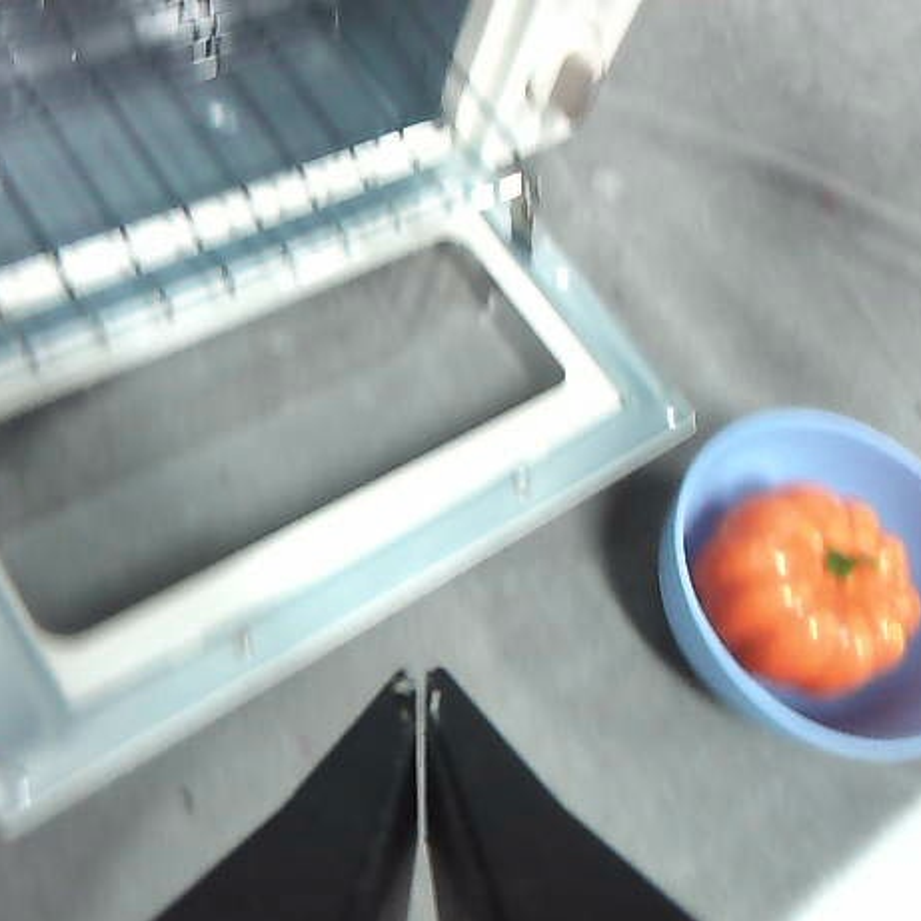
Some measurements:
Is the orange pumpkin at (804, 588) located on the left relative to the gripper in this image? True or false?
False.
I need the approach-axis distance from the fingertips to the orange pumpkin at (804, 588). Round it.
Roughly 20 centimetres ahead of the tips.
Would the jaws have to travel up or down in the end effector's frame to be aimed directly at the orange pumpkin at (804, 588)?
The gripper should go down.
